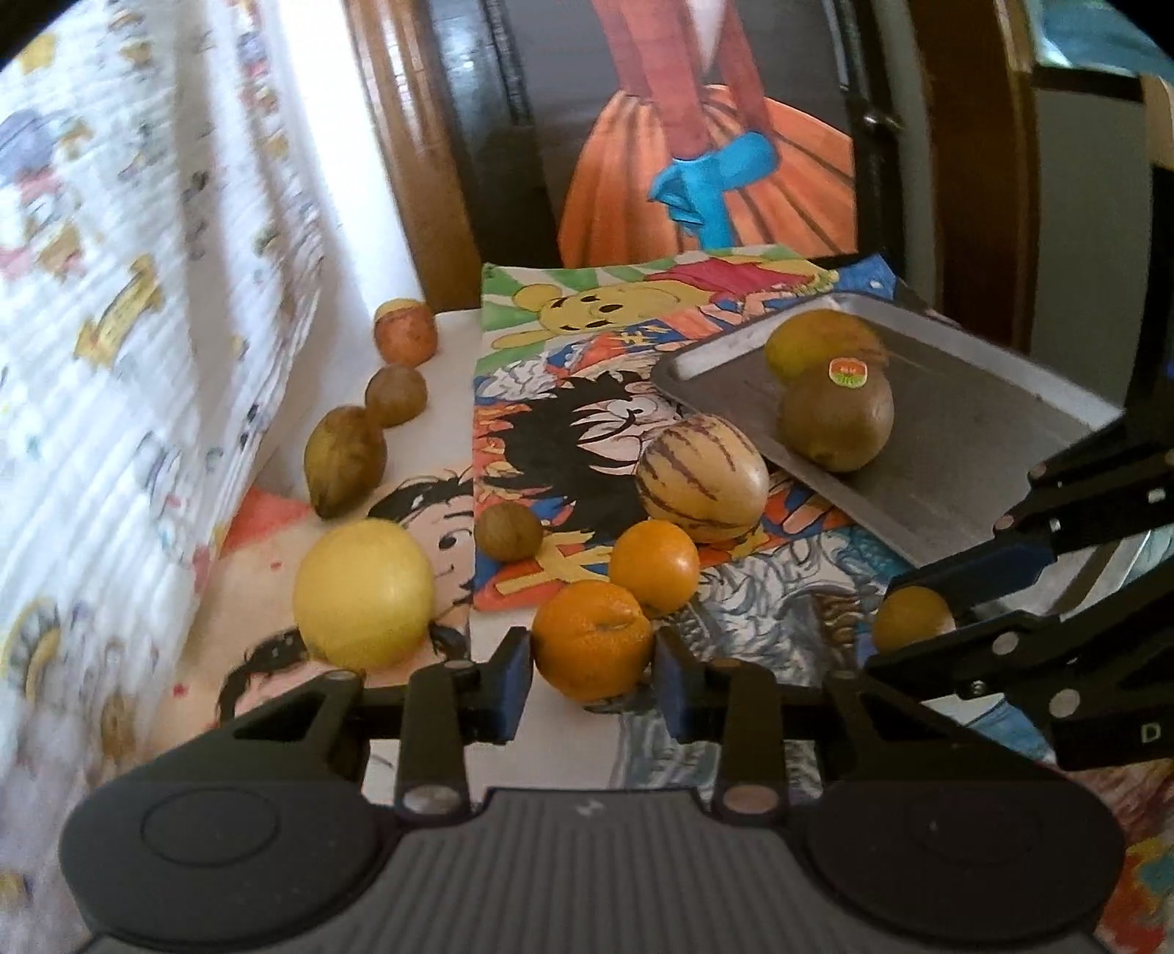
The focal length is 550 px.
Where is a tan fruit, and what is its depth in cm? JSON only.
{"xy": [703, 478], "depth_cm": 19.4}
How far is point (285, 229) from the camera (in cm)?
32.3
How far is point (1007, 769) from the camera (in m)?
0.05
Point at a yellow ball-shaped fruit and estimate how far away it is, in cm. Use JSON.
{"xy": [365, 581], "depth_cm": 18.0}
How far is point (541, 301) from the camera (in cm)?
55.1
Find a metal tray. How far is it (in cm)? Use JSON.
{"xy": [980, 415], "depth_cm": 24.7}
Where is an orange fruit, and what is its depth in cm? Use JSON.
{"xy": [593, 634], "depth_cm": 14.7}
